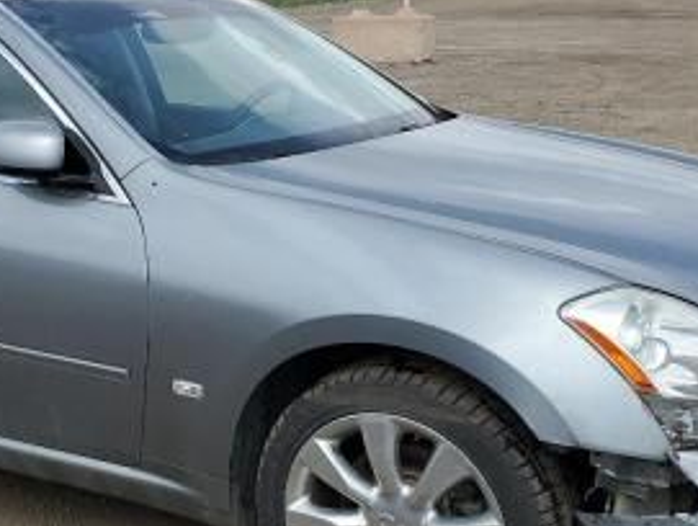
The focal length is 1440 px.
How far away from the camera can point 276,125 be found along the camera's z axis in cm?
412

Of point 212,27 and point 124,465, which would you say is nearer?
point 124,465

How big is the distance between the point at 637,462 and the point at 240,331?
0.96m

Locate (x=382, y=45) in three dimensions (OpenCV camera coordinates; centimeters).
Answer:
(43, -294, 1993)

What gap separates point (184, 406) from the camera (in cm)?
353

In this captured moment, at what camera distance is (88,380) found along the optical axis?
12.0 ft

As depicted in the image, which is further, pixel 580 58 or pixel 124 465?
pixel 580 58

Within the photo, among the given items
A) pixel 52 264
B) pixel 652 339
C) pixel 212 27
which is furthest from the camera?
pixel 212 27

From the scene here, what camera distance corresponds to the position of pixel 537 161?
4.11m

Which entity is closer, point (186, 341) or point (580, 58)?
point (186, 341)

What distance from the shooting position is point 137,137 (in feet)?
12.3

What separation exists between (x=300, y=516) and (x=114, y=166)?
1009 mm

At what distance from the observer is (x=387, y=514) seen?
3332 millimetres

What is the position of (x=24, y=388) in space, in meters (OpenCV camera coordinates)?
(-0.86, 0.33, 3.76)

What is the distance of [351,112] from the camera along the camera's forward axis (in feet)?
14.5

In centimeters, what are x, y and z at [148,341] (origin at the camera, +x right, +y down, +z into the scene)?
(-50, 19, 355)

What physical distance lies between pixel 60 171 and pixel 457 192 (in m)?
1.01

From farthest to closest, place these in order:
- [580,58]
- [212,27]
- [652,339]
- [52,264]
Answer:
[580,58]
[212,27]
[52,264]
[652,339]

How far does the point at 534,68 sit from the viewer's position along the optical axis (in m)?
18.9

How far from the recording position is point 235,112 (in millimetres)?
4105

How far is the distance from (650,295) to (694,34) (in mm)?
22457

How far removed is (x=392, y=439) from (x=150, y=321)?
2.25 feet

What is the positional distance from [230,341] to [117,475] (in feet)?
1.82
